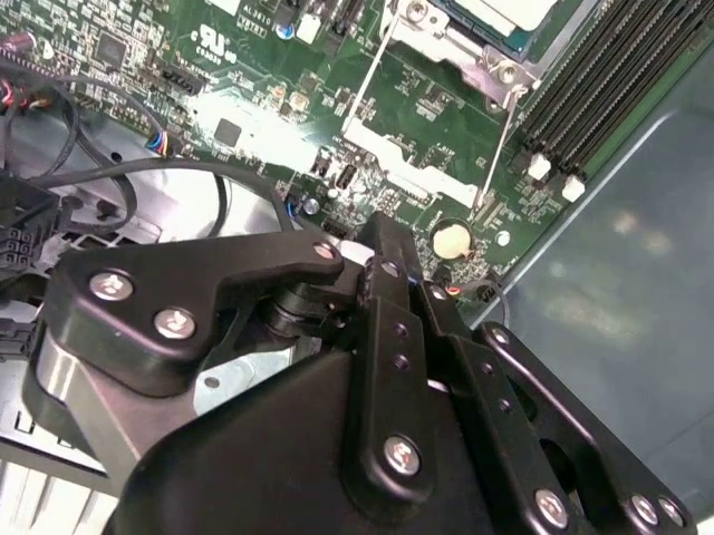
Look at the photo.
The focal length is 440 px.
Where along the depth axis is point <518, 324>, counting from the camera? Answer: Estimated at 23.1 centimeters.
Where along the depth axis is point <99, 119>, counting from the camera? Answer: Estimated at 22.4 centimeters.
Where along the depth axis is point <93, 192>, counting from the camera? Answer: Estimated at 24.5 centimeters.
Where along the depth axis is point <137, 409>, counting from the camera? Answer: Estimated at 6.5 centimeters.
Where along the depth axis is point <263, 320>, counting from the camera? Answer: Estimated at 11.0 centimeters.
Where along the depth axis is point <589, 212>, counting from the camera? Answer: Estimated at 21.2 centimeters.
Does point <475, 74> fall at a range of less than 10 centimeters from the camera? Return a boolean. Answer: false
